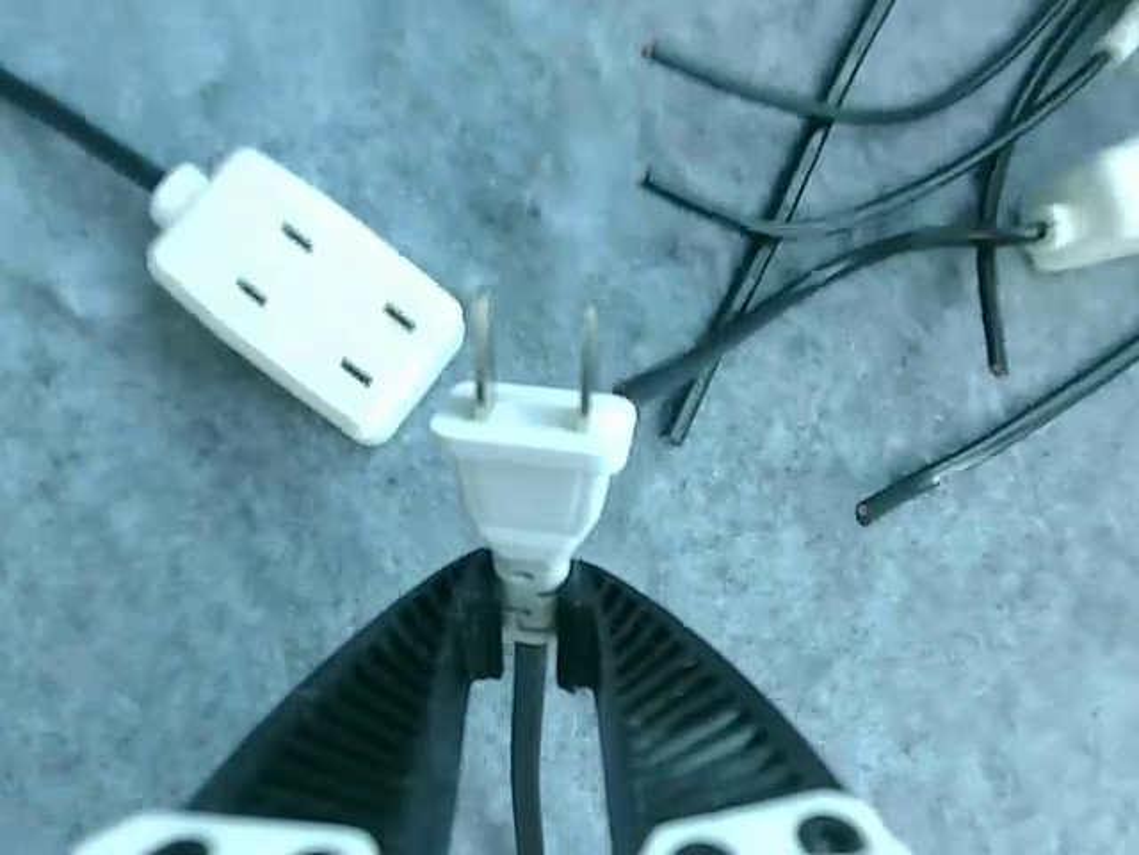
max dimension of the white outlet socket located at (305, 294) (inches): 2.2
